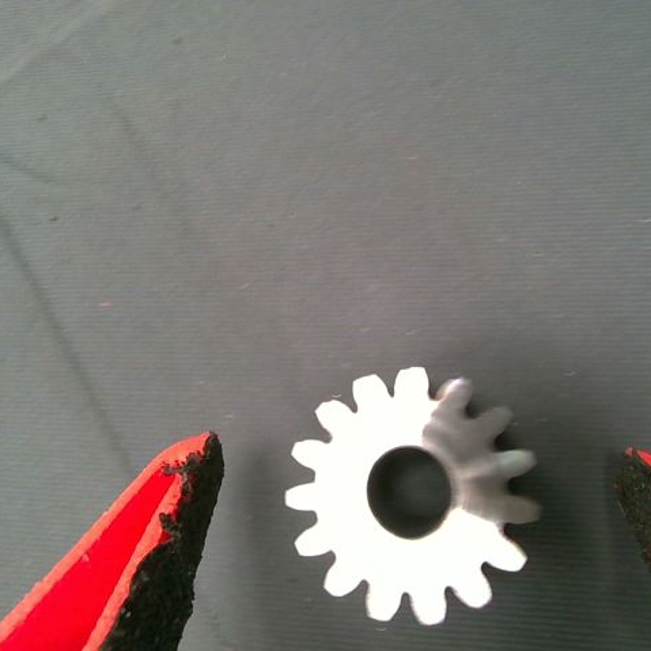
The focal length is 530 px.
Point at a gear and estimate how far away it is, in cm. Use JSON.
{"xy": [434, 561], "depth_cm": 8.5}
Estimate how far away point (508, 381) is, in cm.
11.1
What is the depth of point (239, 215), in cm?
12.7
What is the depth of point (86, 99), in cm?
14.0
